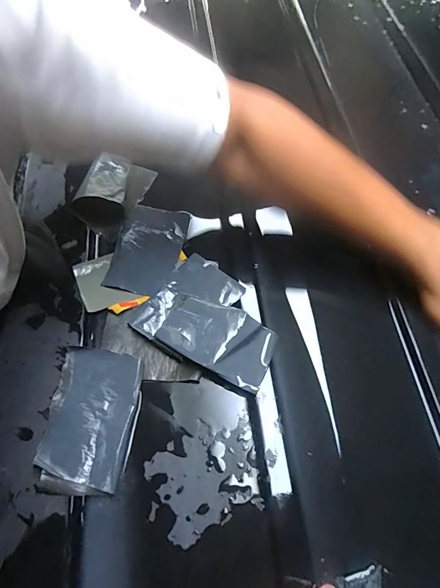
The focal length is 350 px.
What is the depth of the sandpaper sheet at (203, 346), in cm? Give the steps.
Endpoints: (145, 303), (268, 366)
Real size ≈ 14.0 cm
Size in the image = √((268 − 145)² + (366 − 303)²) = 138 px
Depth = focal length × real size ÷ size in the image = 350 × 14.0 ÷ 138 = 35.5 cm
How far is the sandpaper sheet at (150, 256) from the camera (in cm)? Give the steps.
Endpoints: (164, 210), (134, 293)
Real size ≈ 10.5 cm
Size in the image = √((164 − 134)² + (293 − 210)²) = 88 px
Depth = focal length × real size ÷ size in the image = 350 × 10.5 ÷ 88 = 41.8 cm
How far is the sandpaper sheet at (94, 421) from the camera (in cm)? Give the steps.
Endpoints: (113, 352), (70, 495)
Real size ≈ 13.8 cm
Size in the image = √((113 − 70)² + (495 − 352)²) = 149 px
Depth = focal length × real size ÷ size in the image = 350 × 13.8 ÷ 149 = 32.4 cm
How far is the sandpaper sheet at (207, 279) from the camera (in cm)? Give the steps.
Endpoints: (176, 268), (240, 298)
Real size ≈ 7.8 cm
Size in the image = √((240 − 176)² + (298 − 268)²) = 71 px
Depth = focal length × real size ÷ size in the image = 350 × 7.8 ÷ 71 = 38.5 cm
